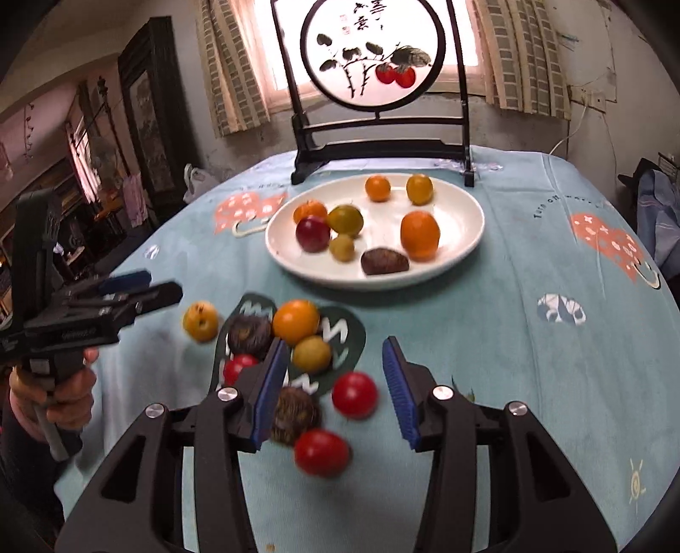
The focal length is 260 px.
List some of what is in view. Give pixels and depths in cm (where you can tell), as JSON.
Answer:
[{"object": "round painted screen", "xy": [374, 55], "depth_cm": 34.2}, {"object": "yellow pear", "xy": [200, 321], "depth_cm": 21.7}, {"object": "white oval plate", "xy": [468, 238]}]

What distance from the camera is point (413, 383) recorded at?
3.28 inches

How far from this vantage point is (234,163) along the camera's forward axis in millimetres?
1370

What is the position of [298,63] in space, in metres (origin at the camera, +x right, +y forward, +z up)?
(-0.182, 0.922, 1.019)

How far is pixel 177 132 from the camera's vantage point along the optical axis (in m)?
1.195

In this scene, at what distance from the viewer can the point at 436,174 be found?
0.425 m

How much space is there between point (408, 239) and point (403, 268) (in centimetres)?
3.5

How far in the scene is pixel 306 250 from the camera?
0.937 ft

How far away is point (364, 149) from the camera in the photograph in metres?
0.483

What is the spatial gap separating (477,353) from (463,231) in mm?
151

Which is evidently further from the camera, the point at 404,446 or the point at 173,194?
the point at 173,194

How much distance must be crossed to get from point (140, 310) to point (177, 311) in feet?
0.499

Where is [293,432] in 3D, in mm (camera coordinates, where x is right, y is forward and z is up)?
(-26, 136, -93)

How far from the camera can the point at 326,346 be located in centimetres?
18.2

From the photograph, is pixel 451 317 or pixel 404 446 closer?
pixel 404 446

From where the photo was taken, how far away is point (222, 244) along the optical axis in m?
0.364

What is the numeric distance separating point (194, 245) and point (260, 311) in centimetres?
22.8

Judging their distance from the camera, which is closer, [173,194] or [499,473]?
[499,473]
